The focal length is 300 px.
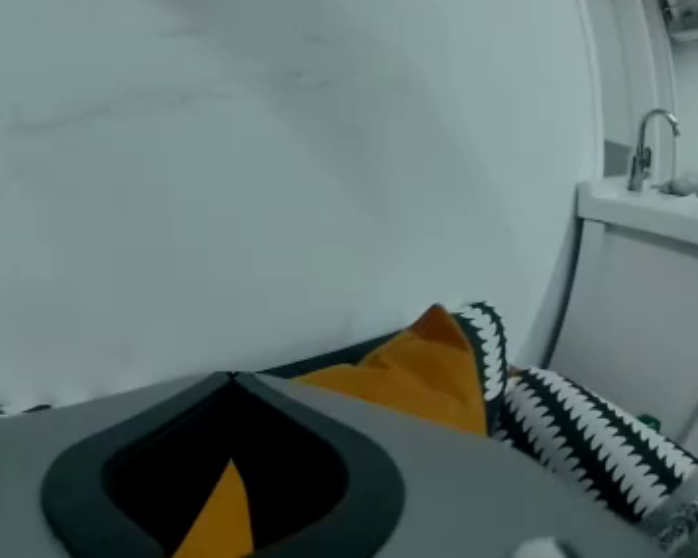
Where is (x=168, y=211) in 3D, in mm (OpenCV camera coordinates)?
(-150, -57, 213)

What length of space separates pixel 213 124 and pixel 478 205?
0.372 meters

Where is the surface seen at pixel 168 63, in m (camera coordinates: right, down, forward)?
(-0.137, -0.180, 0.174)

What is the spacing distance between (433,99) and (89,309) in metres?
0.444

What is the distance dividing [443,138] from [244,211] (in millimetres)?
268

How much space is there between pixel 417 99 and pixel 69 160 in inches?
14.60

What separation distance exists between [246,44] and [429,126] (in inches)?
9.14

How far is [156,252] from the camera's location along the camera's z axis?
0.715 ft

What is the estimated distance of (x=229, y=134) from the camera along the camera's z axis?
0.728 ft

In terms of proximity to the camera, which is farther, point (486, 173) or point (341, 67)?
point (486, 173)

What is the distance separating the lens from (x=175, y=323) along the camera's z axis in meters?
0.246

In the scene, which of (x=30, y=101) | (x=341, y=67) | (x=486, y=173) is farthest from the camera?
(x=486, y=173)

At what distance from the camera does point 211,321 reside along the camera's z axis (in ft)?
0.868

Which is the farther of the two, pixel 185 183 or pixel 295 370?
pixel 295 370

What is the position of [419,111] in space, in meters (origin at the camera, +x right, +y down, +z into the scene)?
(0.094, -0.192, 0.331)

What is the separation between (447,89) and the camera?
1.142 feet

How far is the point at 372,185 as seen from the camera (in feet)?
1.051

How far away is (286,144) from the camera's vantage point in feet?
0.833

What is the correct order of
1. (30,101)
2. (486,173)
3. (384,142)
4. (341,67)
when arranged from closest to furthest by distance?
1. (30,101)
2. (341,67)
3. (384,142)
4. (486,173)

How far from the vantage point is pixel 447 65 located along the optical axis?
1.115ft

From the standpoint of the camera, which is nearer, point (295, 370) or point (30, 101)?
point (30, 101)

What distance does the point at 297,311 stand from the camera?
12.36 inches

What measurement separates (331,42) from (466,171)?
24.6 cm
